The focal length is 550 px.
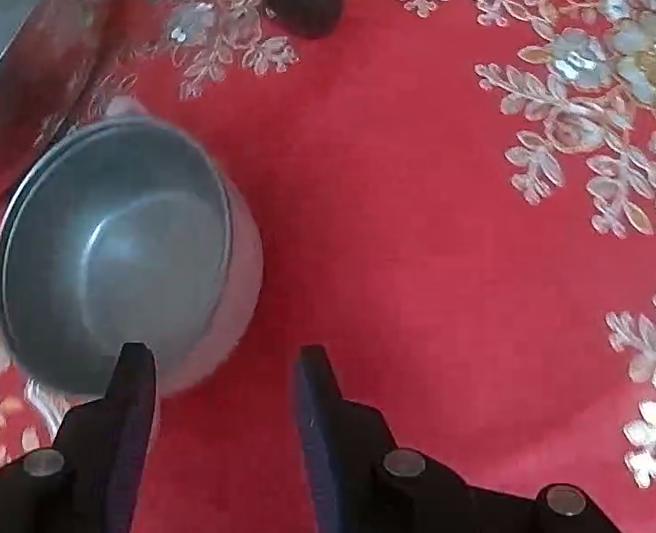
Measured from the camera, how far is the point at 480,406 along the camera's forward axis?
0.176 m

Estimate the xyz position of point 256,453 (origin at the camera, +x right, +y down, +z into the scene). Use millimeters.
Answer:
(-24, 68, 190)

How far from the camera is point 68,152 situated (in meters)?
0.189

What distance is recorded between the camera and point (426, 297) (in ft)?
0.620

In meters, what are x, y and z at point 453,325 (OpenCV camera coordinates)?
(0.043, 0.020, 0.184)

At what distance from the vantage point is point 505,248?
18.6 centimetres

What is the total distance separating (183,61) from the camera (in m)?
0.239

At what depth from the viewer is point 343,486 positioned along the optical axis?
0.082 metres

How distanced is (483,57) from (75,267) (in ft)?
0.622

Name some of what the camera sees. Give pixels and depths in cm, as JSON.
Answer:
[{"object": "bowls", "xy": [133, 257], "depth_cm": 21.2}]

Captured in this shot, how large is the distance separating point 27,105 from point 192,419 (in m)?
0.147

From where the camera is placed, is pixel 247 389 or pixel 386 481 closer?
pixel 386 481

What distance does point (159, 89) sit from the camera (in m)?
0.239

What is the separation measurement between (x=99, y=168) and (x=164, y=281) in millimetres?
51

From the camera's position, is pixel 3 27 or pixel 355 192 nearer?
pixel 355 192

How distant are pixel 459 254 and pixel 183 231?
10.4 centimetres

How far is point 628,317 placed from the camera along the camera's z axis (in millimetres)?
170

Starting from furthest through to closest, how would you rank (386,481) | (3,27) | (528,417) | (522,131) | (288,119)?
(3,27)
(288,119)
(522,131)
(528,417)
(386,481)
